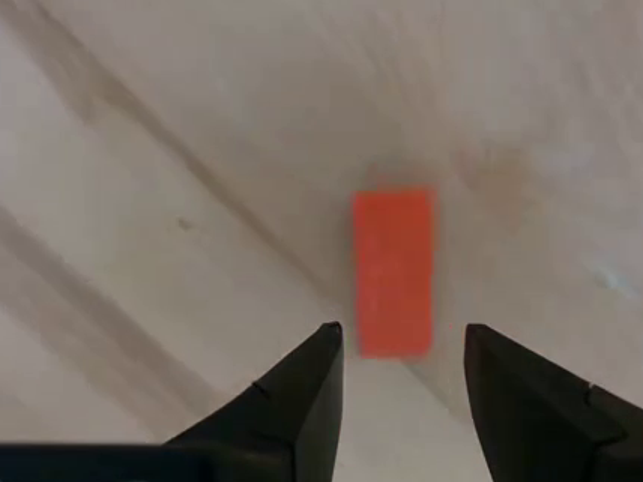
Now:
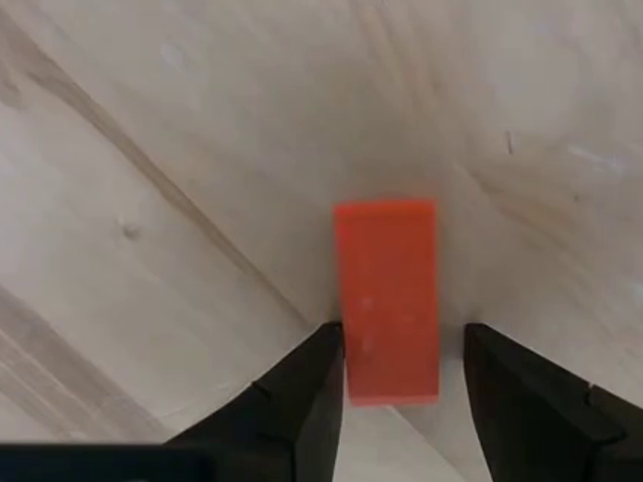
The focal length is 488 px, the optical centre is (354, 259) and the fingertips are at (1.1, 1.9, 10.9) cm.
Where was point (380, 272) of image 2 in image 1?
[386, 246]
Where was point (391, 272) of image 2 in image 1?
[394, 246]
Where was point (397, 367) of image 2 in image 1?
[398, 322]
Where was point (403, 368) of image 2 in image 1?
[403, 327]
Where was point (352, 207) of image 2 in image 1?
[366, 196]
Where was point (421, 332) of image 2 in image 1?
[418, 297]
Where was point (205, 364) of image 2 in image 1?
[247, 333]
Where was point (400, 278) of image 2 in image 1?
[400, 250]
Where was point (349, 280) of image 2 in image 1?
[362, 253]
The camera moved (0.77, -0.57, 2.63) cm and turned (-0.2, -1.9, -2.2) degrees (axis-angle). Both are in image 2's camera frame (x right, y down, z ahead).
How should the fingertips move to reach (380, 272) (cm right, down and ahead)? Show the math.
Same point in image 1: (386, 246)
Lens distortion: small
With the camera's turn undone = (386, 246) rotated by (0.2, 1.9, 2.2) degrees = (403, 246)
Parallax in y = 246 − 272 = -26 px
Pixels from centre = 246 − 259 = -13 px
Depth = (focal length × move down − pixels from centre × move ahead) ÷ parallax = (488 × (-0.57) − (-13) × 2.63) ÷ (-26) = (-278.16 − (-34.19)) ÷ (-26) = -243.97 ÷ (-26) = 9.4 cm
Right of the camera = (x − centre x) × depth ÷ focal length = (380 − 354) × 9.4 ÷ 488 = 0.5 cm
Down from the camera = (y − centre y) × depth ÷ focal length = (272 − 259) × 9.4 ÷ 488 = 0.3 cm
Offset = (right, down, depth) − fingertips = (0.5, 0.3, 9.4) − (1.1, 1.9, 10.9) = (-0.6, -1.6, -1.5) cm
Between the fingers? no
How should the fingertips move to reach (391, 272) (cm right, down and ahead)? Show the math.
Same point in image 1: (394, 246)
Lens distortion: small
With the camera's turn undone = (394, 246) rotated by (0.2, 1.9, 2.2) degrees = (411, 246)
Parallax in y = 246 − 272 = -26 px
Pixels from centre = 246 − 259 = -13 px
Depth = (focal length × move down − pixels from centre × move ahead) ÷ parallax = (488 × (-0.57) − (-13) × 2.63) ÷ (-26) = (-278.16 − (-34.19)) ÷ (-26) = -243.97 ÷ (-26) = 9.4 cm
Right of the camera = (x − centre x) × depth ÷ focal length = (391 − 354) × 9.4 ÷ 488 = 0.7 cm
Down from the camera = (y − centre y) × depth ÷ focal length = (272 − 259) × 9.4 ÷ 488 = 0.3 cm
Offset = (right, down, depth) − fingertips = (0.7, 0.3, 9.4) − (1.1, 1.9, 10.9) = (-0.4, -1.6, -1.5) cm
Between the fingers? no
